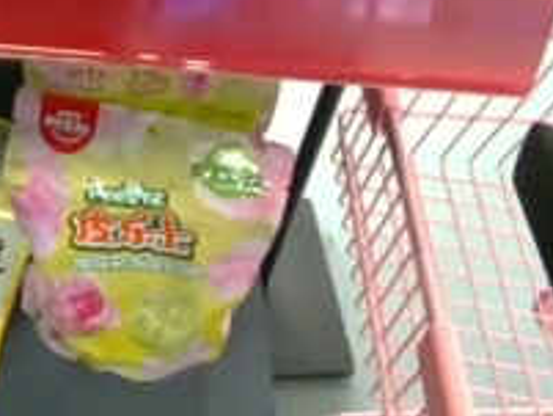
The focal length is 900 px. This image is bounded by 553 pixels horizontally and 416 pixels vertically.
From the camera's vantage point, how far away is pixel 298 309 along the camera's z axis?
4.136 ft

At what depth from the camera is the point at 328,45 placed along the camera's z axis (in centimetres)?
30.8

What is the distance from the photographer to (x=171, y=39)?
0.967 feet

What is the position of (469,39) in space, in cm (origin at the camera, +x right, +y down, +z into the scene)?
(6.1, -5.6, 31.8)

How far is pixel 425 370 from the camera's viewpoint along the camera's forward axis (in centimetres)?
46.5

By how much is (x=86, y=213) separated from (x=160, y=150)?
0.204 feet

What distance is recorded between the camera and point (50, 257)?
22.27 inches

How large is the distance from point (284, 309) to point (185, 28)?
98.4 cm

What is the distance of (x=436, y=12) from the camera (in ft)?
1.017

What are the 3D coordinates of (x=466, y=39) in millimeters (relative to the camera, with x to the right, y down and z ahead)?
(61, -56, 317)

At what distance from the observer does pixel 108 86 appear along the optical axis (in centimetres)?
53.6

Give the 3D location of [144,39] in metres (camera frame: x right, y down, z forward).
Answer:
(-0.044, -0.055, 0.292)

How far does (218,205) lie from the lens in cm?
53.7

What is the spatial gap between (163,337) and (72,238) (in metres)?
0.099

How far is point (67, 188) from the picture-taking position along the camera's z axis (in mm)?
537
